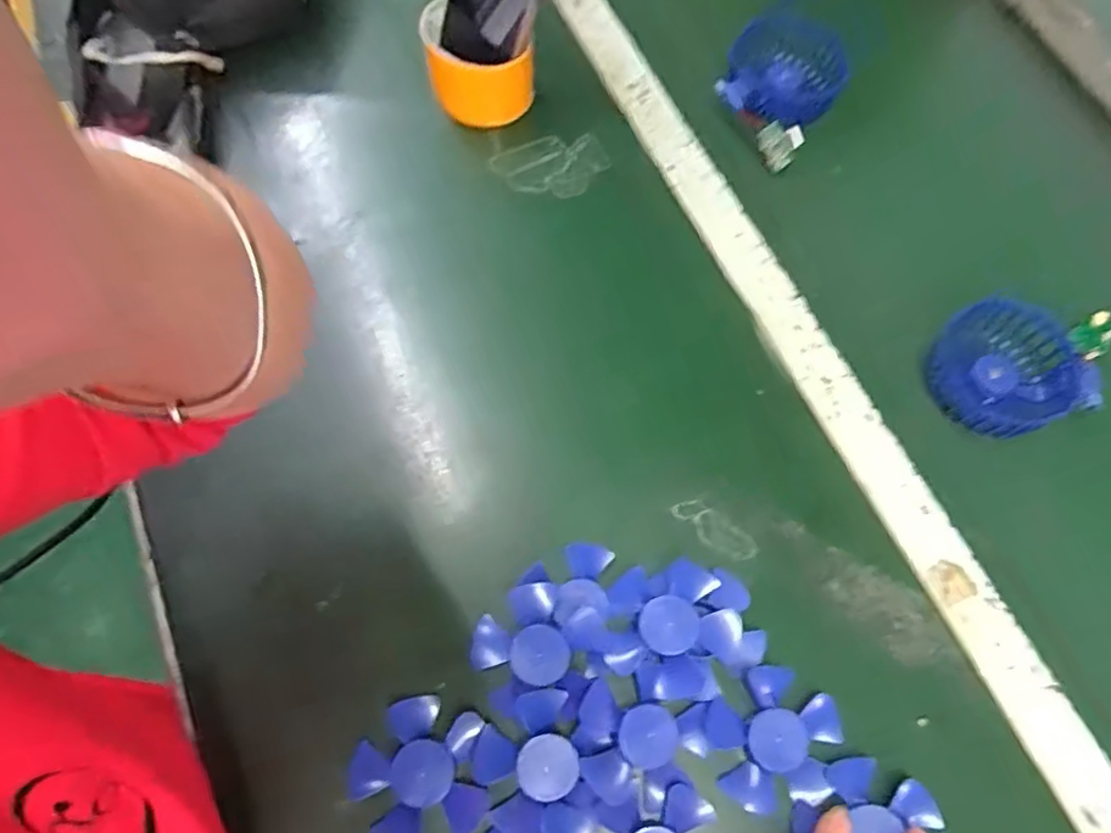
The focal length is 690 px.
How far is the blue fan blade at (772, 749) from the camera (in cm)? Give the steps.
Opposite edges: (787, 670), (751, 814)
True size ≈ 7.7 cm
Apparent size = sqrt((787 - 751)^2 + (814 - 670)^2) = 148 px
Depth = focal length * true size / apparent size = 690 * 7.7 / 148 = 35.9 cm
